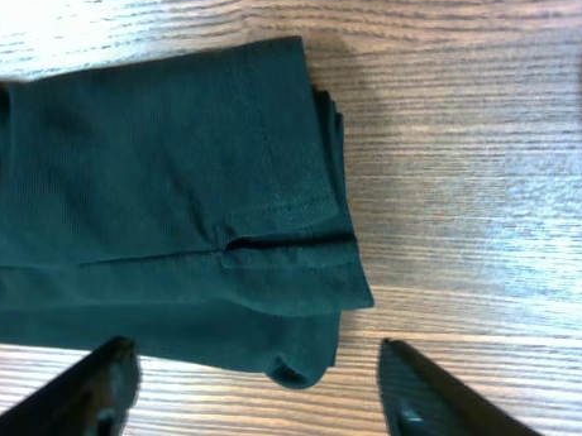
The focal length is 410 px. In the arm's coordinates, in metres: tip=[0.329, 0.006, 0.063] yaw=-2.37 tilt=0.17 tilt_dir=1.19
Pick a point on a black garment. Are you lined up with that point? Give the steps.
Black garment: at (98, 204)
Where the gripper would land: (284, 231)
Gap right in the picture ≈ -0.071 m
Gap up in the picture ≈ 0.003 m
Picture right, in the arm's axes = (cos(yaw), sin(yaw)) = (cos(-2.37), sin(-2.37)) = (-0.717, -0.697)
Picture up, in the arm's axes = (-sin(yaw), cos(yaw)) = (0.697, -0.717)
Move = gap right × picture right + gap up × picture up = -0.071 × (-0.717, -0.697) + 0.003 × (0.697, -0.717) = (0.053, 0.047) m
Goal = tip + move = (0.329, 0.006) + (0.053, 0.047) = (0.382, 0.053) m
Length of the move = √(0.053² + 0.047²) = 0.071 m
Lined up (within 0.02 m)? 0.071 ≥ 0.02, so no
